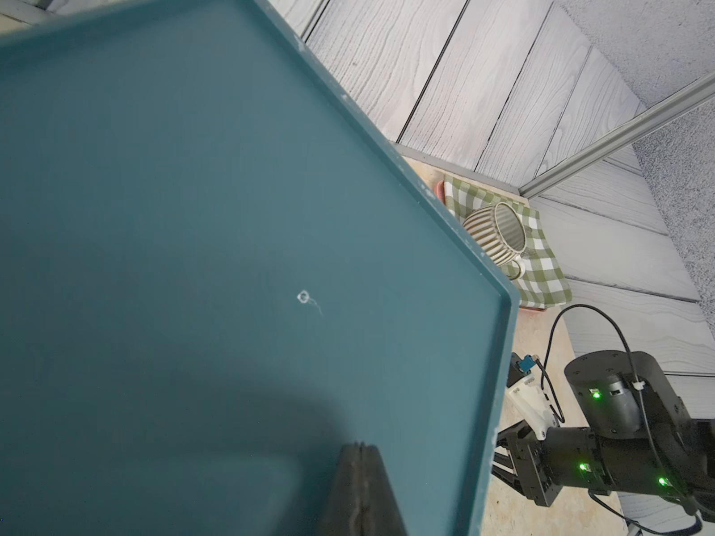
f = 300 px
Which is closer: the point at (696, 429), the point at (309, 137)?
the point at (309, 137)
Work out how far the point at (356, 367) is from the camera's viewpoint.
approx. 4 inches
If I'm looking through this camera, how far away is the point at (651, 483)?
approx. 11 inches
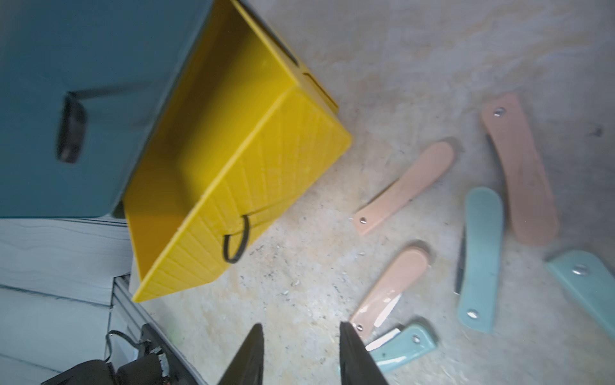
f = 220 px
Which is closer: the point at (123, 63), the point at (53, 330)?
the point at (123, 63)
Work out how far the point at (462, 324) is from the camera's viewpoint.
approx. 7 inches
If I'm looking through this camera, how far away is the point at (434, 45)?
approx. 7 inches
